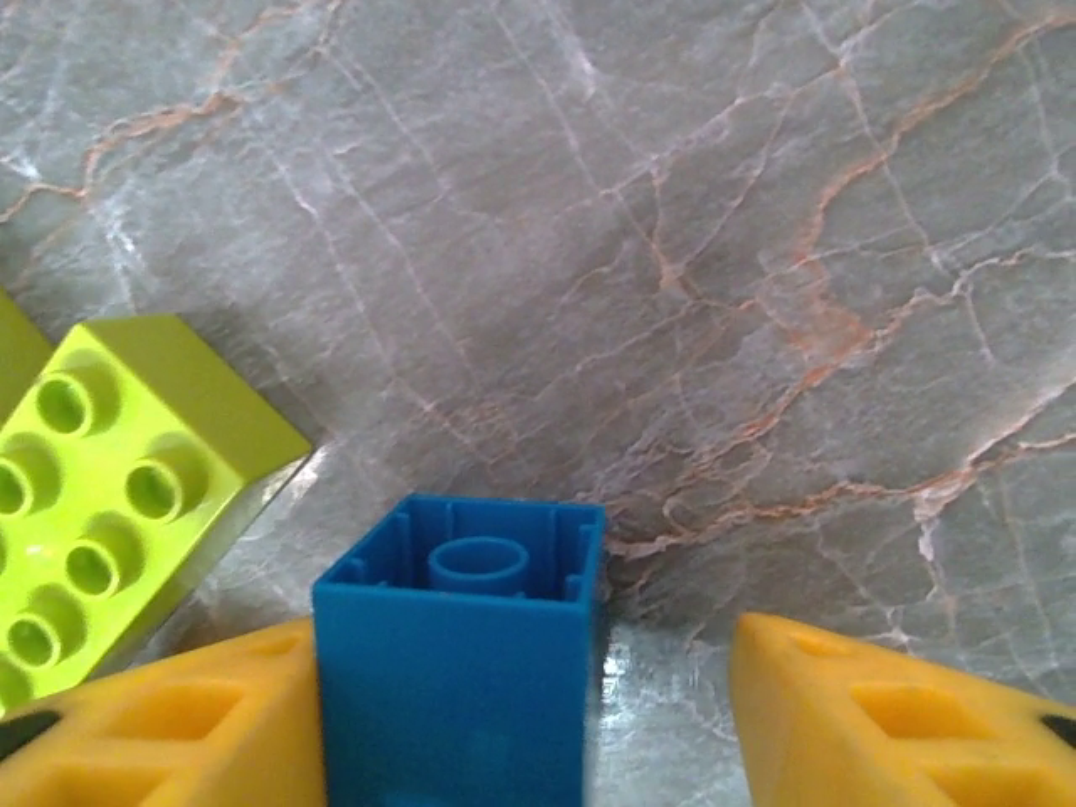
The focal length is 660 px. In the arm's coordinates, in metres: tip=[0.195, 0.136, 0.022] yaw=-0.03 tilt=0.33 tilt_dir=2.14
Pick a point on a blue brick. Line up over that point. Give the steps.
Blue brick: pixel (459, 671)
Where the gripper would land: (547, 645)
Offset right in the image ≈ -0.005 m
Offset up in the image ≈ 0.011 m (measured parallel to the ground, though from here the point appears below the landing spot)
Image right, in the arm's axes = (cos(yaw), sin(yaw)) = (cos(-0.03), sin(-0.03)) = (1.000, -0.030)
Image up, in the arm's axes = (-sin(yaw), cos(yaw)) = (0.030, 1.000)
Move = offset right × image right + offset up × image up = -0.005 × (1.000, -0.030) + 0.011 × (0.030, 1.000) = (-0.005, 0.011) m
Target = tip + move = (0.195, 0.136) + (-0.005, 0.011) = (0.190, 0.147) m
Distance to move = √((-0.005)² + 0.011²) = 0.012 m
Lined up to begin with (within 0.02 m)? 0.012 < 0.02, so yes
